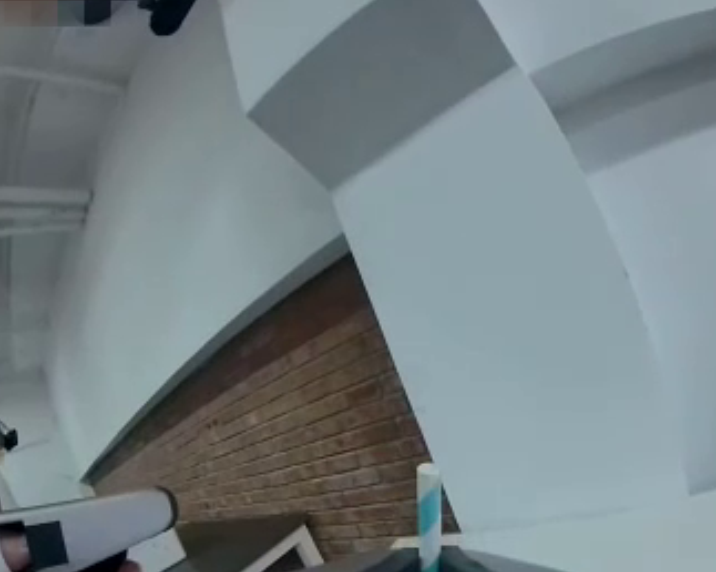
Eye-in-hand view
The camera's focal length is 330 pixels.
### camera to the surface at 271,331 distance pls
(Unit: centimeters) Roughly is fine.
105 cm

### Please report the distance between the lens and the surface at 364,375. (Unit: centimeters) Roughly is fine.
85 cm

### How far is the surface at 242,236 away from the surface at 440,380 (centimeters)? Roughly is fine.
66 cm

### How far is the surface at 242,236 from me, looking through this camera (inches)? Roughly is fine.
37 in

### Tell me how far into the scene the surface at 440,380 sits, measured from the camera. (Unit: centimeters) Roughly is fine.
52 cm

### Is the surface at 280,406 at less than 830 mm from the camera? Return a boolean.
false

